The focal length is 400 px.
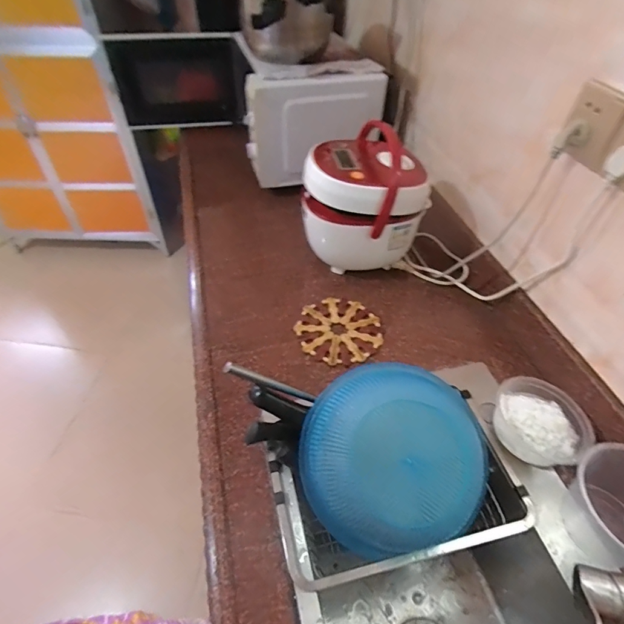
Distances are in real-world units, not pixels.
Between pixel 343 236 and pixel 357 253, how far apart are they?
51mm

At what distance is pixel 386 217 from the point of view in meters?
0.707

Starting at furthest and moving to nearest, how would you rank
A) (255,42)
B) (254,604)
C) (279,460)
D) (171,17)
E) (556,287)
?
(171,17) > (255,42) > (556,287) > (279,460) > (254,604)

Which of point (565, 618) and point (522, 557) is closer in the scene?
point (565, 618)

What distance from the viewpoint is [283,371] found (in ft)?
2.236

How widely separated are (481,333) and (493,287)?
105mm

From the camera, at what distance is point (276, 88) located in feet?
2.818

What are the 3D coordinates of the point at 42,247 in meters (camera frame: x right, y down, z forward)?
(-1.215, -0.290, 1.787)

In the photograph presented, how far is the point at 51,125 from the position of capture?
1.384 metres

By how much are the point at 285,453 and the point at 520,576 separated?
445 millimetres

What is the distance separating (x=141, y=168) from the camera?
5.603 ft

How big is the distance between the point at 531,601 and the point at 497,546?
81 millimetres

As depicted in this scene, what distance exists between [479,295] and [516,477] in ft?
1.126

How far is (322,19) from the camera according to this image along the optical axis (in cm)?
87.8

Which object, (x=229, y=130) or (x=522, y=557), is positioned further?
(x=229, y=130)

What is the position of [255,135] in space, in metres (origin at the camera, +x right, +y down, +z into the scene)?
(-0.133, -0.414, 0.933)

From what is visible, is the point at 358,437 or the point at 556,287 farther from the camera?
the point at 556,287

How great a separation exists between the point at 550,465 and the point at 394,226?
45.1cm

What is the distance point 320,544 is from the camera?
0.619 m

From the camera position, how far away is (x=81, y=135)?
4.721 ft

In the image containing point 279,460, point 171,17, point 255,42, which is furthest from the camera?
point 171,17

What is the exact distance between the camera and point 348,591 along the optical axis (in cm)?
63.4

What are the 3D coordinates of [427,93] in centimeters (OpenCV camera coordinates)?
(26.5, -50.0, 90.8)
